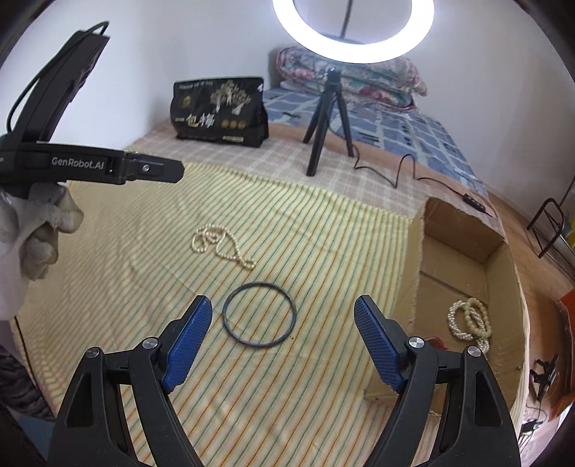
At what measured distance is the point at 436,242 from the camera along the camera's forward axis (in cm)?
27.1

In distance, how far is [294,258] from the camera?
0.250 metres

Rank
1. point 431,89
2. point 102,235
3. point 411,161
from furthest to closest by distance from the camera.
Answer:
1. point 431,89
2. point 411,161
3. point 102,235

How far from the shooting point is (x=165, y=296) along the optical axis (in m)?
0.208

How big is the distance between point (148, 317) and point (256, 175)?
0.262m

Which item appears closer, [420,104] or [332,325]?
[332,325]

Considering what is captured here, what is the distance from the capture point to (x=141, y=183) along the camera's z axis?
335 mm

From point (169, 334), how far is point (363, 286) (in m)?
0.203

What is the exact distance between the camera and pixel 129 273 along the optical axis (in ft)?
0.725

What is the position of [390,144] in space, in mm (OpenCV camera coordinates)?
(320, -279, 559)

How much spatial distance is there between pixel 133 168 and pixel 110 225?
0.766 feet

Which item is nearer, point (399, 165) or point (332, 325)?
point (332, 325)

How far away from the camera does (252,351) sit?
18.0cm

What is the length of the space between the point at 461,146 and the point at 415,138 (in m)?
0.948

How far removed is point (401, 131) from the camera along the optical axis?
2.246 feet

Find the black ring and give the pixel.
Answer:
(260, 315)

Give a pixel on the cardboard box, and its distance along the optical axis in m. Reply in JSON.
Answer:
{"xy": [463, 259], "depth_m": 0.251}

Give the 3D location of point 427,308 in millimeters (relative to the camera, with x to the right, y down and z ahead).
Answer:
(166, 79, 205)

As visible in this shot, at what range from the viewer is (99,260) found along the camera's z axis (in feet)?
0.742
